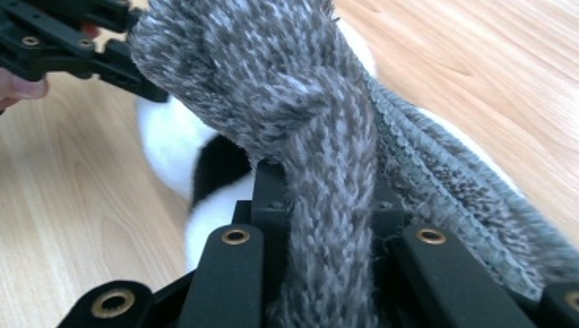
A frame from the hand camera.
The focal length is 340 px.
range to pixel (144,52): 97 millimeters
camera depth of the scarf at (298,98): 81 millimeters
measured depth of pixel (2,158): 282 millimeters
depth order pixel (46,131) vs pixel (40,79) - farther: Pixel (46,131)
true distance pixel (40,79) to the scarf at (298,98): 146 millimeters
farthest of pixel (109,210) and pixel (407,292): Pixel (109,210)
